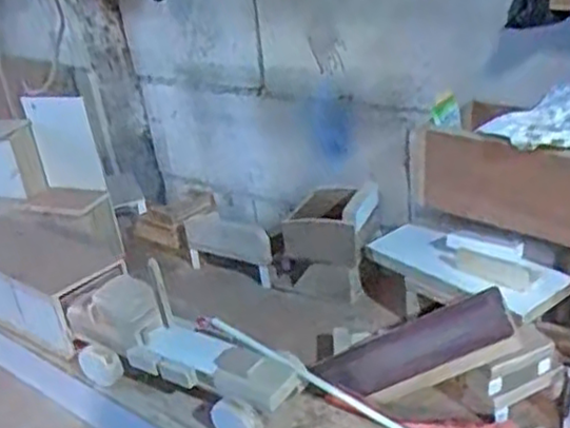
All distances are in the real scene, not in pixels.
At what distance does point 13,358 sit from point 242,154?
2.133ft

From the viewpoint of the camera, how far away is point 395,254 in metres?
0.916

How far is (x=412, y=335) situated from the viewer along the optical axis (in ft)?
2.524

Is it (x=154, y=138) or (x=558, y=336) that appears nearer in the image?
(x=558, y=336)

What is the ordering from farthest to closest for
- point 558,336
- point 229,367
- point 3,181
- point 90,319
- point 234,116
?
point 234,116
point 3,181
point 558,336
point 90,319
point 229,367

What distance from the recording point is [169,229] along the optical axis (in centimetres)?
112.7

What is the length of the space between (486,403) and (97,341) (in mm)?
401

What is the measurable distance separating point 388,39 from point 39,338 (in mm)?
653

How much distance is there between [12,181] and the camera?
1244 millimetres

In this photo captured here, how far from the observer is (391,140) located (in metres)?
1.168

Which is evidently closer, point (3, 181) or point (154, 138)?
point (3, 181)

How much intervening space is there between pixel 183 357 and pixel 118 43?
103.1 centimetres

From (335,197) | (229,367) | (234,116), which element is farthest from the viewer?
(234,116)

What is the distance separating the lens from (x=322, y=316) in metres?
0.951

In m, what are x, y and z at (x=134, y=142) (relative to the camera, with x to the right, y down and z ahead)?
(-0.347, -0.163, 1.659)

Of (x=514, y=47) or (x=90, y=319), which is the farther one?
(x=514, y=47)

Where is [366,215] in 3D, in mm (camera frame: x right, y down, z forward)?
(105, 2, 946)

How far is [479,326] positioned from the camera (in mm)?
714

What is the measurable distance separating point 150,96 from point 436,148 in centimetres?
83.4

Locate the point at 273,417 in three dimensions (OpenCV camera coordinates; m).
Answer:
(-0.011, 0.191, 0.668)

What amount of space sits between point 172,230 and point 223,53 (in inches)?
14.24

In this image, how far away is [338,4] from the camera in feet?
3.622

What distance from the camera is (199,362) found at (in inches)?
26.88
